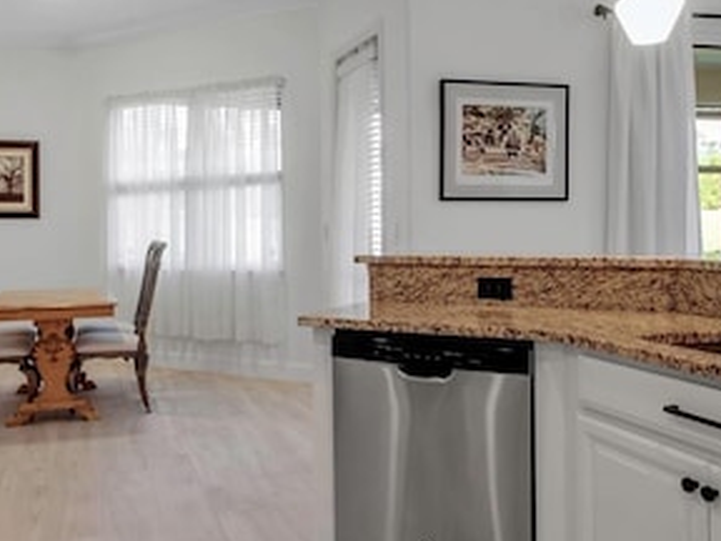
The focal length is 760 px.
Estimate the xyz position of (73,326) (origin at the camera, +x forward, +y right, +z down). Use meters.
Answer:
(4.75, -1.88, 0.37)

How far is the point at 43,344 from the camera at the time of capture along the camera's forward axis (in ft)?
14.3

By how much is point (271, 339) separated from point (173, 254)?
111cm

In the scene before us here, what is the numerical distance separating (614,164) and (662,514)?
287 centimetres

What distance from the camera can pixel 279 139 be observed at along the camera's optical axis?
18.4 ft

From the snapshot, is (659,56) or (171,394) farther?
(171,394)

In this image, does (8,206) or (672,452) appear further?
(8,206)

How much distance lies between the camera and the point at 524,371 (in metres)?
2.20

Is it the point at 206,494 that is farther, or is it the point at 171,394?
the point at 171,394

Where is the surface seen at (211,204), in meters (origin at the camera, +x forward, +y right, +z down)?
(5.83, -1.19, -0.53)

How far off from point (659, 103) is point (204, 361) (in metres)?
3.72

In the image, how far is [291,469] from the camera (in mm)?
3658

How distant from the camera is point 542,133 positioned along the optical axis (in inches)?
168

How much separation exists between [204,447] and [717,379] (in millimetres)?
2875

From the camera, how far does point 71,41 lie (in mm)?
6230

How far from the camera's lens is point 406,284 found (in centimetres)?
287

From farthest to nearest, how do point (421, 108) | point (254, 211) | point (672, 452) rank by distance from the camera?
point (254, 211), point (421, 108), point (672, 452)

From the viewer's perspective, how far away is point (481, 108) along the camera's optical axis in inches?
163

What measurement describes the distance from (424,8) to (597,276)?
1972mm

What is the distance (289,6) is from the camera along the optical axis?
5.45 m

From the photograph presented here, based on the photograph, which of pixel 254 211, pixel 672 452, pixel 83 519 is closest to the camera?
pixel 672 452

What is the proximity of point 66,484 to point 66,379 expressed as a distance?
3.99ft

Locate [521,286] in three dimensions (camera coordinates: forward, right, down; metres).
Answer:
(2.78, 0.55, 0.05)
